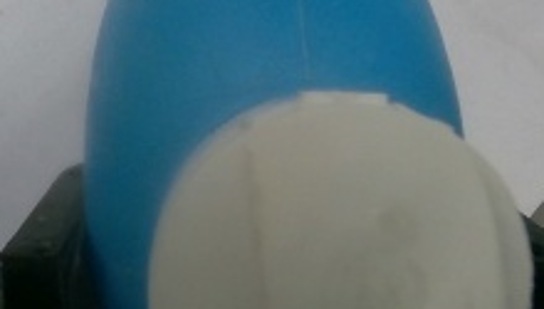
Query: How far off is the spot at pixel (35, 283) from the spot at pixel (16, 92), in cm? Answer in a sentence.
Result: Measured point to point, the spot at pixel (16, 92) and the spot at pixel (35, 283) are 16.8 cm apart.
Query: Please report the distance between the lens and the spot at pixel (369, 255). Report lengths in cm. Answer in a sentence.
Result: The distance from the camera to the spot at pixel (369, 255) is 5.6 cm.
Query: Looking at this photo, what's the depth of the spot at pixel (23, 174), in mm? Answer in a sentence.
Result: The estimated depth of the spot at pixel (23, 174) from the camera is 218 mm.
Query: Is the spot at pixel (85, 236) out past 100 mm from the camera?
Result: no
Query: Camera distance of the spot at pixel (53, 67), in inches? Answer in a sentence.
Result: Measured from the camera, the spot at pixel (53, 67) is 8.4 in away.
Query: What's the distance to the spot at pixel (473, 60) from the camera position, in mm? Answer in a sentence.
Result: The camera is separated from the spot at pixel (473, 60) by 247 mm.
